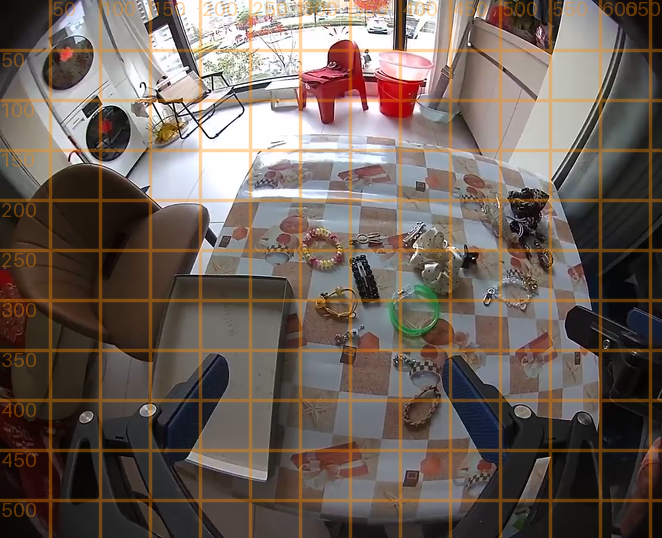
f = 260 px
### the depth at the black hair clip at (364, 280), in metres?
It's 0.391 meters away.

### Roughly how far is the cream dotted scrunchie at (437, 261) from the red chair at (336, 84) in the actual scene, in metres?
~1.548 meters

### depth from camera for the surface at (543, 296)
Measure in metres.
The depth is 0.360 meters.

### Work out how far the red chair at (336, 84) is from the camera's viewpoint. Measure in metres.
Somewhere near 1.283 meters.

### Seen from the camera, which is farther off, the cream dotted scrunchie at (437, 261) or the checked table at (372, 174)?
My answer is the checked table.

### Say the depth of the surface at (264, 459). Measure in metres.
Depth: 0.290 meters.

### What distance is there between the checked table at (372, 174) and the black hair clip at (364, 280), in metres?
Roughly 0.244 meters in a straight line.

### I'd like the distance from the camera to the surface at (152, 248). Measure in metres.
Approximately 0.617 meters.

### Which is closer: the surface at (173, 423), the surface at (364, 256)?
The surface at (173, 423), I think.

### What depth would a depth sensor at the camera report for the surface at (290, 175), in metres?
Estimated at 0.506 meters.

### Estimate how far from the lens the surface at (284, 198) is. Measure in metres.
Depth: 0.483 meters.

